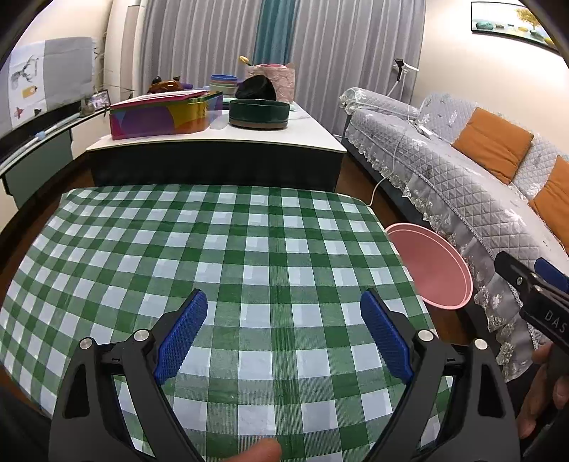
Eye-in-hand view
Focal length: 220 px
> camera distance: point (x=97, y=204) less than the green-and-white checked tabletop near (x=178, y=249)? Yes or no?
no
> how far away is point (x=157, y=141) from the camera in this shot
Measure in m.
Maybe 0.346m.
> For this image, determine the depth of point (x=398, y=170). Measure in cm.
Close to 95.9cm.
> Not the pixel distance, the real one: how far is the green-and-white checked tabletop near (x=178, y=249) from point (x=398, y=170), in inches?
It's about 40.9in.
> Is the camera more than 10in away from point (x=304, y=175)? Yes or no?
yes
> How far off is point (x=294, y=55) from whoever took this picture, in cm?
About 158.5cm from the camera.
